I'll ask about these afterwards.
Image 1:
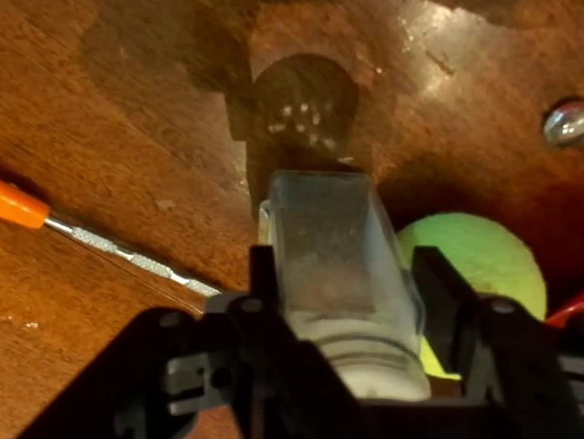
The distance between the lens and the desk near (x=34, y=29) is 0.182m.
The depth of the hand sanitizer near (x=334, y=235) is 0.170m.
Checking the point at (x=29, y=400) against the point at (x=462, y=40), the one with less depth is the point at (x=462, y=40).
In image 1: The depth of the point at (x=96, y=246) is 0.220m.
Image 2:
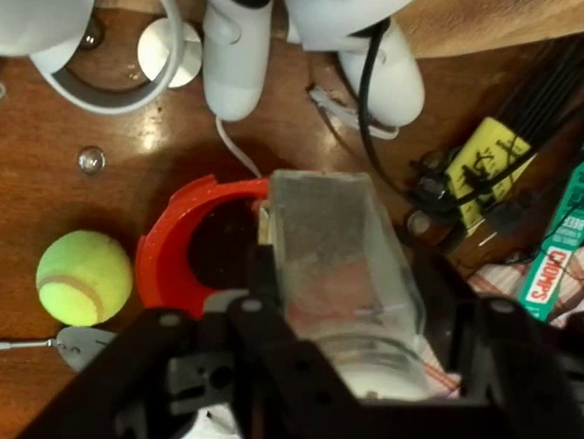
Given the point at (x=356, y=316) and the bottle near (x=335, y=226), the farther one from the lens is the bottle near (x=335, y=226).
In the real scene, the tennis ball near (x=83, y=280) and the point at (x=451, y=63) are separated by 0.286m, point to point.
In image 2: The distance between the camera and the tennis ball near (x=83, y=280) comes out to 0.330m.
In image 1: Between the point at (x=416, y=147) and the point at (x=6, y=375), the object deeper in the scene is the point at (x=6, y=375).
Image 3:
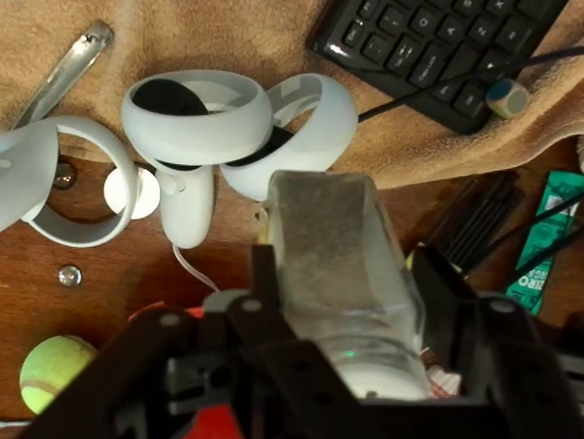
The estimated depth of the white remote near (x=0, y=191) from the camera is 0.290m.
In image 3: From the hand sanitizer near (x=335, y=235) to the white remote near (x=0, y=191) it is 0.216m.
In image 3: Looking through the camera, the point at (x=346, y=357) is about 0.140m away.
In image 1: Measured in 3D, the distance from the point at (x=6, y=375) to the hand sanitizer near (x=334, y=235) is 0.207m.
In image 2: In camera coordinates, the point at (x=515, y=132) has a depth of 0.392m.
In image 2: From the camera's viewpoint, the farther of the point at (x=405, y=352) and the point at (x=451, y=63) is the point at (x=451, y=63).
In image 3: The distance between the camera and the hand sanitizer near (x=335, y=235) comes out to 0.168m.
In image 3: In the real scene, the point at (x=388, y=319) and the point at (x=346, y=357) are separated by 0.017m, point to point.
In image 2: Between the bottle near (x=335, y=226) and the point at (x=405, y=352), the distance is 0.050m.
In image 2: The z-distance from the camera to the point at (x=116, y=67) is 0.345m.
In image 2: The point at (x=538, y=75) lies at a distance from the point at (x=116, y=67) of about 0.285m.
